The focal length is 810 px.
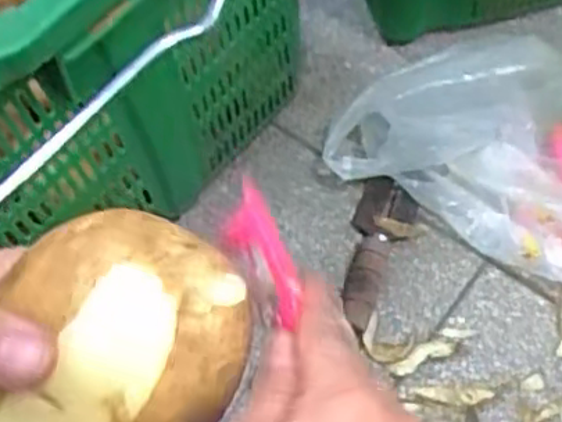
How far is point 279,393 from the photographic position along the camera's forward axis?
304mm

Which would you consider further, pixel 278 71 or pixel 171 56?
pixel 278 71

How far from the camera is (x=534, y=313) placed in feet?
2.537

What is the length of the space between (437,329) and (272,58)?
0.305 metres

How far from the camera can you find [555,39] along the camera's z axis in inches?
37.04

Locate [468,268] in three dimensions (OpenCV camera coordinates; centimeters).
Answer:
(19.0, 5.8, 80.7)

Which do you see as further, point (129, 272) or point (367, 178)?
point (367, 178)

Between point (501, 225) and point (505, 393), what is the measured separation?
6.74 inches

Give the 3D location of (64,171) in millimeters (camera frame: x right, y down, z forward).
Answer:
(-159, -27, 655)

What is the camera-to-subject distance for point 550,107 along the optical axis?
0.848m

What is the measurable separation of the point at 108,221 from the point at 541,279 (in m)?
0.558

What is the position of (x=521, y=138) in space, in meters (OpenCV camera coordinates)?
(0.256, -0.079, 0.851)

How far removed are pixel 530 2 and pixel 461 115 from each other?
0.168 meters

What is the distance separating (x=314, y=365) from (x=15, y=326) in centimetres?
10.3

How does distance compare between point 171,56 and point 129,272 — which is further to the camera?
point 171,56

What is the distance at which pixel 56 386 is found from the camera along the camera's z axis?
11.68 inches

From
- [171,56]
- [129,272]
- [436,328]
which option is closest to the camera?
[129,272]

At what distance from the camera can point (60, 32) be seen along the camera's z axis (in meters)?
0.648

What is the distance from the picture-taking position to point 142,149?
28.52 inches

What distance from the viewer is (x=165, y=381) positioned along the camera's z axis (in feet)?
0.961

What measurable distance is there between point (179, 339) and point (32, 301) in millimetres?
50

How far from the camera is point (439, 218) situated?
2.734ft

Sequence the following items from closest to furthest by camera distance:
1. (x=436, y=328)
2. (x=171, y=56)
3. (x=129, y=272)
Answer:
(x=129, y=272)
(x=171, y=56)
(x=436, y=328)
